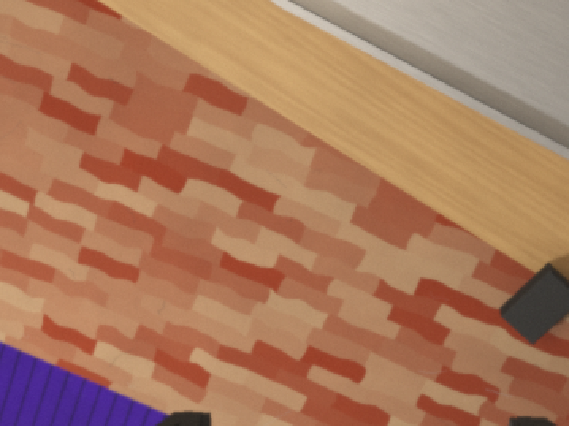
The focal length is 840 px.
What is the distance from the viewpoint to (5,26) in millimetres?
448

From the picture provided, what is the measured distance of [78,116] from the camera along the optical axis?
1.488 feet

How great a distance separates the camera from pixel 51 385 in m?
1.37

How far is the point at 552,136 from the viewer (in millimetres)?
405

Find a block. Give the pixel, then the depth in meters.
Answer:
(541, 303), 0.414 meters

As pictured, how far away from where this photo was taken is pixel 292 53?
421mm

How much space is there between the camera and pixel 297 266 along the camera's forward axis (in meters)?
0.45

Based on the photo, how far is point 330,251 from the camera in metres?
0.45

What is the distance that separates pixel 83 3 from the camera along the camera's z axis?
43.8 cm
